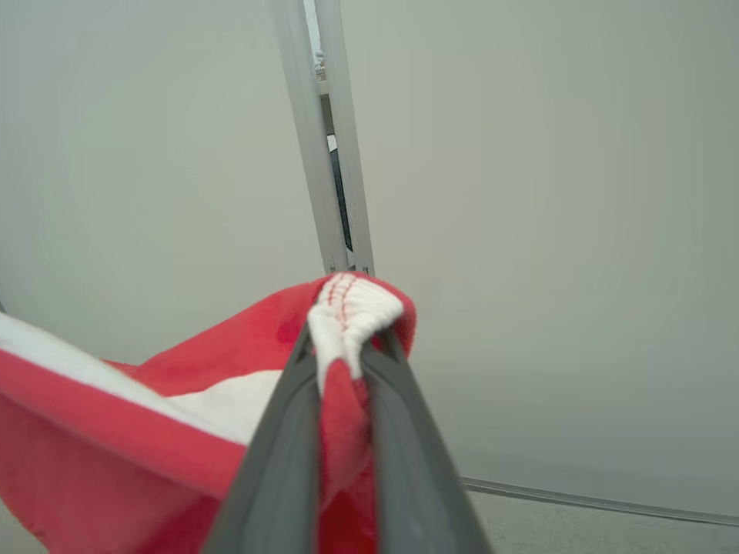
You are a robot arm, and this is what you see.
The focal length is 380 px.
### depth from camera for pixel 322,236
About 22.6 inches

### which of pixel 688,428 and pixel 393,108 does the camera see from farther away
Pixel 688,428

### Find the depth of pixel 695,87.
About 15.9 inches

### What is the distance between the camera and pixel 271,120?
About 20.3 inches

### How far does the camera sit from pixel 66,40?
About 21.1 inches

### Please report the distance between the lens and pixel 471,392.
About 24.3 inches

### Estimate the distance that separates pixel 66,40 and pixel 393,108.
About 21.0 inches

